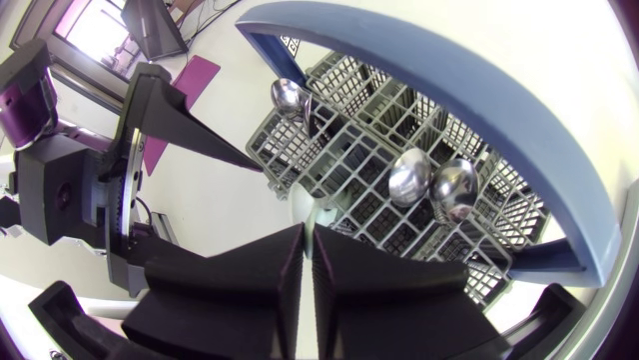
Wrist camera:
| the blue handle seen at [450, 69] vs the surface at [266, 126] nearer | blue handle seen at [450, 69] |
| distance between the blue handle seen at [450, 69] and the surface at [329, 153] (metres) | 0.118 |
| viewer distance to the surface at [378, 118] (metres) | 0.149 |
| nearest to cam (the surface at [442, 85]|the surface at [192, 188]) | surface at [442, 85] |
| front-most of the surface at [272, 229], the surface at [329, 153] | surface at [329, 153] |
